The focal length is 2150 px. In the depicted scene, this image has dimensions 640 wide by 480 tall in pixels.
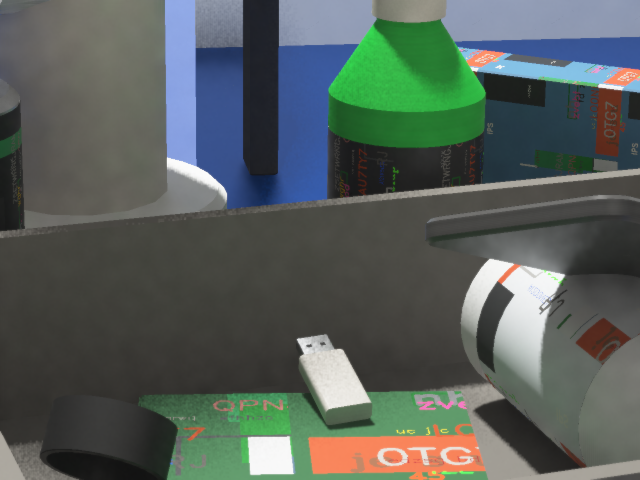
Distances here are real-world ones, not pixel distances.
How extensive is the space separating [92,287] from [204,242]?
4.6 cm

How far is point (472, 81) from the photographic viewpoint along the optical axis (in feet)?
2.843

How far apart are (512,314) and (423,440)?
5.9cm

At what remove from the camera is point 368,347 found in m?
0.849

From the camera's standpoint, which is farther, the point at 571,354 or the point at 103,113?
the point at 103,113

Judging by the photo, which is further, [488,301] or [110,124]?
[110,124]

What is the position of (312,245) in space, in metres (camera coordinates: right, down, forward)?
(-0.003, 0.002, 0.827)

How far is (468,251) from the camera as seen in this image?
716 millimetres

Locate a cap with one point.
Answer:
(107,438)

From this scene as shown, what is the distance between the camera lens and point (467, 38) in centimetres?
445.2

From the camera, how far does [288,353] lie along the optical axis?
2.749ft

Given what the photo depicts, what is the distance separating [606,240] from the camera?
0.697 metres

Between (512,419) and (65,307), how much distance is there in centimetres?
17.3

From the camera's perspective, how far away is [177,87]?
270.8 centimetres

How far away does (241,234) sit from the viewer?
815mm

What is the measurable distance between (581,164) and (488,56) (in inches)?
2.85

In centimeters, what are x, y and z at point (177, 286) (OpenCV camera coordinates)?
(-5.4, 1.8, 81.3)

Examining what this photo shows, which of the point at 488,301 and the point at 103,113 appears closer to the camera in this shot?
the point at 488,301
